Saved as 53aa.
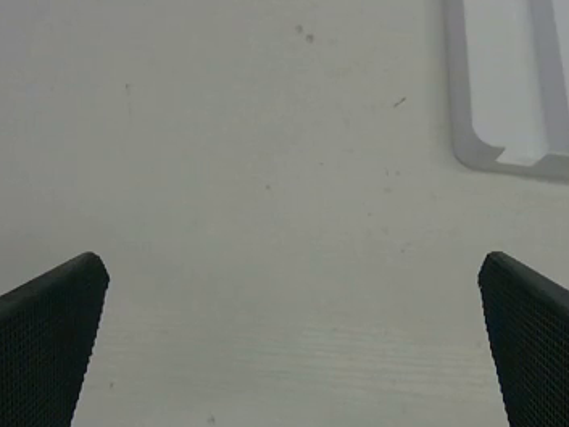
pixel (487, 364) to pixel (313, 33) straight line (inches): 10.7
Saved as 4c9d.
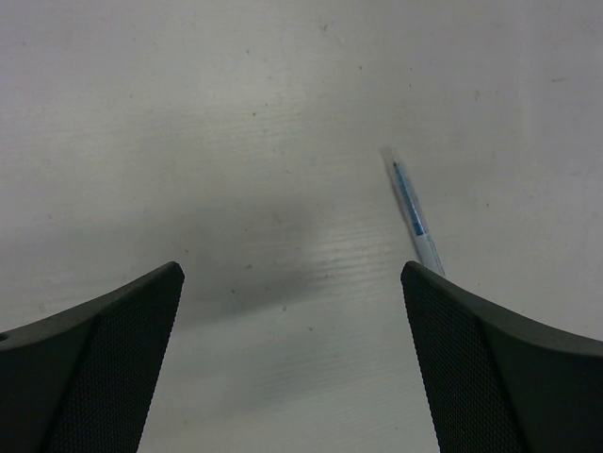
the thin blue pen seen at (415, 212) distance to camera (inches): 8.7
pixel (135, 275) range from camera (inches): 7.2
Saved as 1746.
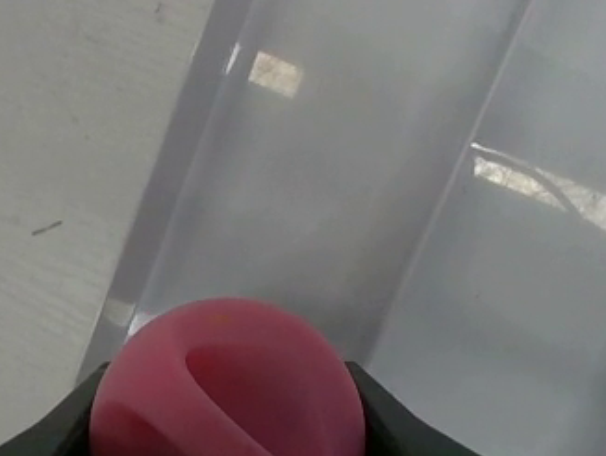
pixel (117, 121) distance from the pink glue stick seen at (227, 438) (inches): 6.5
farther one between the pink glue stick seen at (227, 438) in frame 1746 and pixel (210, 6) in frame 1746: pixel (210, 6) in frame 1746
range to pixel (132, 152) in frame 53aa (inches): 16.8
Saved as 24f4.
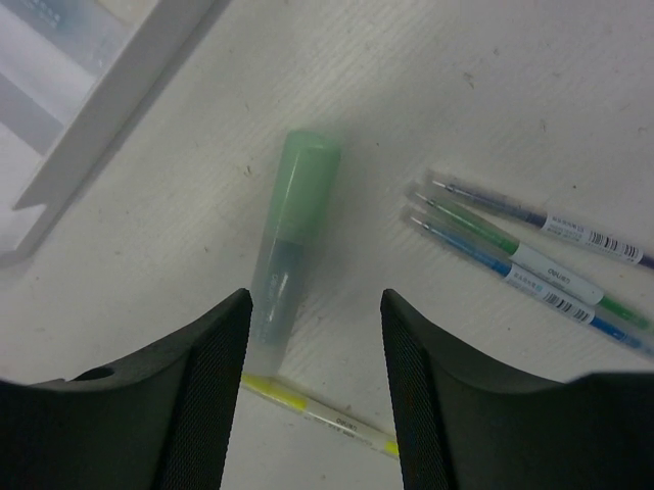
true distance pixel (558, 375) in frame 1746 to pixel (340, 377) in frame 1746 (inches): 5.4
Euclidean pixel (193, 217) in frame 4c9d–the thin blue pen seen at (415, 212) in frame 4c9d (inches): 5.0
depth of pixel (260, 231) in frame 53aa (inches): 16.4
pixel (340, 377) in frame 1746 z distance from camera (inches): 4.6
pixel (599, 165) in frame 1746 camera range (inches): 8.8
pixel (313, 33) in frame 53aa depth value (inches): 18.9
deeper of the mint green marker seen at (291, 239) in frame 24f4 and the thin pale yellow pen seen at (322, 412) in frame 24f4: thin pale yellow pen
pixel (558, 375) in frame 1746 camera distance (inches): 9.1
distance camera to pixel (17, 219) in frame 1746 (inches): 10.0
